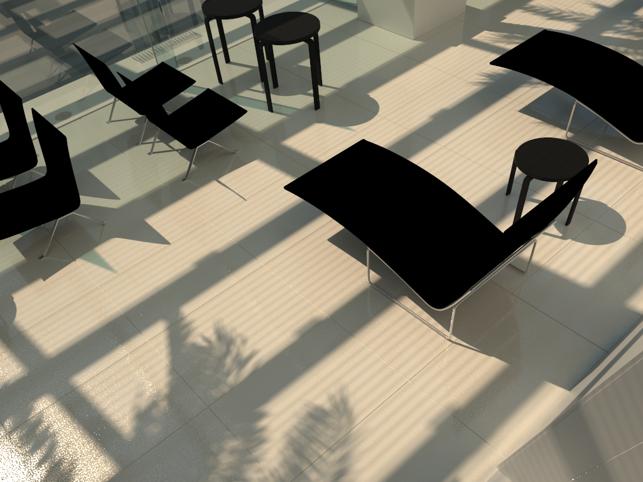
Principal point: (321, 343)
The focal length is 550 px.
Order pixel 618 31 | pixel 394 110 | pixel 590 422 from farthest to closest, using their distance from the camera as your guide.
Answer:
1. pixel 618 31
2. pixel 394 110
3. pixel 590 422

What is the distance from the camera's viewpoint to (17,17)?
17.7 feet

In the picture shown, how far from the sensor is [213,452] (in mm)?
3567

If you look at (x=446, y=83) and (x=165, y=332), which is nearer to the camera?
(x=165, y=332)

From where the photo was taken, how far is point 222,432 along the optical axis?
3.65 metres

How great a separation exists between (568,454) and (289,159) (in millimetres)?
4001

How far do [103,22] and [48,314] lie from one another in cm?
357

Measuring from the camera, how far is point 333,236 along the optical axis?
4735 mm

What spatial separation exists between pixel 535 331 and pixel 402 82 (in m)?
3.72

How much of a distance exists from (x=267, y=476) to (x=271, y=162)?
335cm

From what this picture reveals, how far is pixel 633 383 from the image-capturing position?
6.88 feet

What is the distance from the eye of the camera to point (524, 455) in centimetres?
301

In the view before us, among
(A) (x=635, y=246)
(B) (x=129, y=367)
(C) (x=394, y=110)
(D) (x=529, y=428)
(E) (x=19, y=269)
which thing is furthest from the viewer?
(C) (x=394, y=110)

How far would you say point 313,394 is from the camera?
3.77 metres

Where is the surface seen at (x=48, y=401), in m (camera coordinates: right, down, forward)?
(-1.96, 0.42, 3.93)

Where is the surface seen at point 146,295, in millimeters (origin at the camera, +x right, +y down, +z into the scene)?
(-1436, -390, 4494)

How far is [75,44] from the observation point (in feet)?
18.0

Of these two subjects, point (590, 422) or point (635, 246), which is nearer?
point (590, 422)

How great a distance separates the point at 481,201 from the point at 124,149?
376 centimetres

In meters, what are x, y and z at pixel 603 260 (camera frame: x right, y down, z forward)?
(2.22, -0.65, 4.30)

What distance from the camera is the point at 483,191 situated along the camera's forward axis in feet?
16.2

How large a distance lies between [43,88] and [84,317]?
124 inches

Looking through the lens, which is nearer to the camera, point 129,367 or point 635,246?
point 129,367
